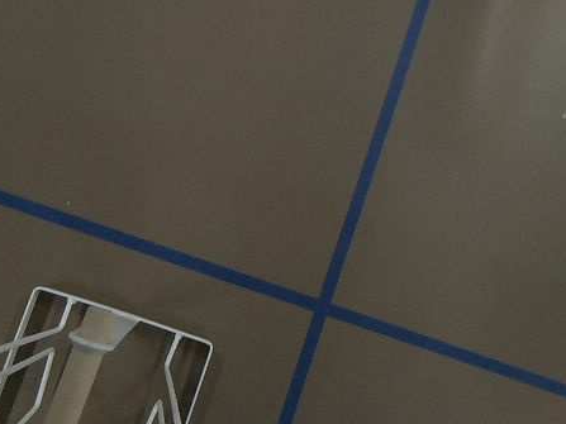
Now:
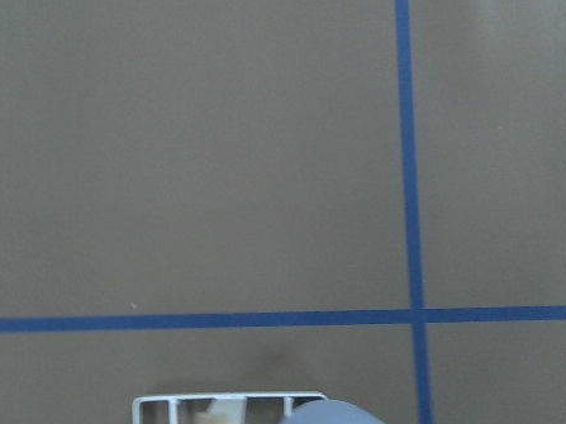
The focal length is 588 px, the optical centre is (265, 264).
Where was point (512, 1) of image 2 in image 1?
[509, 66]
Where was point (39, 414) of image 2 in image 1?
out of view
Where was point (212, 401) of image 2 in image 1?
[107, 311]
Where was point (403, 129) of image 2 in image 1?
[373, 139]
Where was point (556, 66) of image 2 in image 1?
[522, 138]
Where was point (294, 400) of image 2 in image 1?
[183, 340]
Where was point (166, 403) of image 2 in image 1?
[64, 300]
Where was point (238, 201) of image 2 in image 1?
[202, 143]
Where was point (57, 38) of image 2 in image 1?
out of view
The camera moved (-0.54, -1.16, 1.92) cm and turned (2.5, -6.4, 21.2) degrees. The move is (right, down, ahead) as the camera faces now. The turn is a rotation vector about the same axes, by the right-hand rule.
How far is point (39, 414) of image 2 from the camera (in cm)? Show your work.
In image 1: out of view, so can't triangulate
Depth: about 40.5 cm
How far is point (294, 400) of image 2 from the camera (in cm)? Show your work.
In image 1: (183, 340)
Lens distortion: small
Corrected for the turn = (183, 340) rotated by (-2.5, 6.4, -21.2) degrees = (285, 378)
Disparity in y = 378 - 400 = -22 px
Pixels from centre = 378 - 264 = 114 px
Depth = (focal length * move down - pixels from centre * move ahead) / disparity = (588 * (-1.16) - 114 * 1.92) / (-22) = (-682.08 - 218.88) / (-22) = -900.96 / (-22) = 41.0 cm
